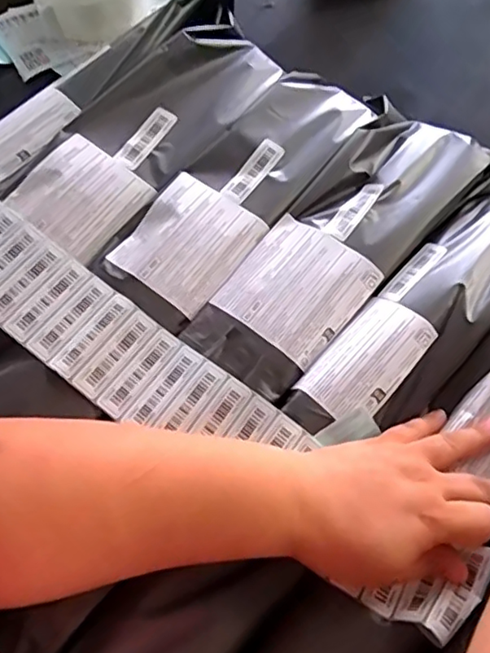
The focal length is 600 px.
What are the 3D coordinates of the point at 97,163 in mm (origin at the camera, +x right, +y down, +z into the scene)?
(-118, -131, 487)

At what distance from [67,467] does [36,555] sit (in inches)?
1.82

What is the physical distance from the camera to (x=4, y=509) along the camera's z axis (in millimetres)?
304

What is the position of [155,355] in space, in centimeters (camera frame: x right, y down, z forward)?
(-6.4, 2.1, 43.3)

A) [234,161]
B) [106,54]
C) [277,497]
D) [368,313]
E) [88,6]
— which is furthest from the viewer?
[88,6]

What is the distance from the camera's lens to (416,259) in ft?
1.53

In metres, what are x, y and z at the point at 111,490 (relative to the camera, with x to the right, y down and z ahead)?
(-0.070, 0.086, 0.318)

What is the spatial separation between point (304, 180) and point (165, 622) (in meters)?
0.34

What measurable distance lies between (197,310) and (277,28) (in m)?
0.40

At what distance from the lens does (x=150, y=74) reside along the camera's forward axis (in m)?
0.53

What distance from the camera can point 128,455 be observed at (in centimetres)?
33.0

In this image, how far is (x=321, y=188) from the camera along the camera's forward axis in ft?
1.61

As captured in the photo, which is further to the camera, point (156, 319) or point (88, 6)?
point (88, 6)

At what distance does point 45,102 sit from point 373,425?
395 millimetres

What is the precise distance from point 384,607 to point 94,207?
354mm

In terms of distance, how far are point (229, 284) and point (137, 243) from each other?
7.8 centimetres

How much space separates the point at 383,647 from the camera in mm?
358

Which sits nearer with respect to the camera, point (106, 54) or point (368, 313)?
point (368, 313)

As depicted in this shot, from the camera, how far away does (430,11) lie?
692 millimetres

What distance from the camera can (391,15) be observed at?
69.5cm

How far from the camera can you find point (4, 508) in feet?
1.00

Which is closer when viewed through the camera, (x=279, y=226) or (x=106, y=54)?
(x=279, y=226)

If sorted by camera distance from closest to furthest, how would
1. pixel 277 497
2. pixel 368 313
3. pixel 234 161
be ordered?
pixel 277 497, pixel 368 313, pixel 234 161
